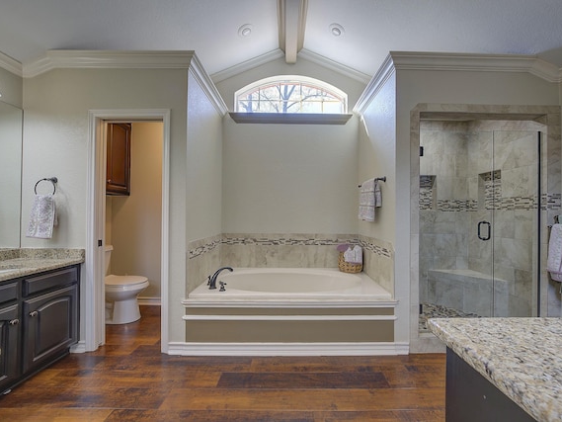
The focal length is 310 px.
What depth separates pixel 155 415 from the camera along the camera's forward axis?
5.84 ft

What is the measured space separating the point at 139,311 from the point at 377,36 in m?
3.79

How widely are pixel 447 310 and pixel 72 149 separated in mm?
3928

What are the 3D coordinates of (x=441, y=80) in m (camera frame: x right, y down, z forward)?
(1.35, -1.10, 2.56)

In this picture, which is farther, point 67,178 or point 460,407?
point 67,178

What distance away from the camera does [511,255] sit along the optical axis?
3024mm

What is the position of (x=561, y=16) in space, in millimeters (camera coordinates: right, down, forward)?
(1986, -1376, 2122)

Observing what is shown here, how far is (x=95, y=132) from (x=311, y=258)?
2473 mm

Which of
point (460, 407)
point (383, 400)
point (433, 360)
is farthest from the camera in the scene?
point (433, 360)

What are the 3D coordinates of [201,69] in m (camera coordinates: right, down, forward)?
(-0.69, -1.23, 2.72)

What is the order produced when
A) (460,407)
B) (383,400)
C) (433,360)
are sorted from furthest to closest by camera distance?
(433,360)
(383,400)
(460,407)

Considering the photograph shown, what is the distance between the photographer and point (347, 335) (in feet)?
8.13

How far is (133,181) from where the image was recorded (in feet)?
12.7

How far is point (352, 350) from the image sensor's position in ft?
8.12

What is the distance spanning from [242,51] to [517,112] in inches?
107

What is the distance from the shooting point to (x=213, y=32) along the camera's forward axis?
2902 millimetres

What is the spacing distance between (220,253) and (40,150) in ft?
6.29

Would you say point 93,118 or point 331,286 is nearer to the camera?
point 93,118

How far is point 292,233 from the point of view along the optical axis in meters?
3.66

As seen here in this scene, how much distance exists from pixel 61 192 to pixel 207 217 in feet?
3.98

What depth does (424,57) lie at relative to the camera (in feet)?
8.19

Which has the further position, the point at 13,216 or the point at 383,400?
the point at 13,216

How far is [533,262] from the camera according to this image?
2684mm
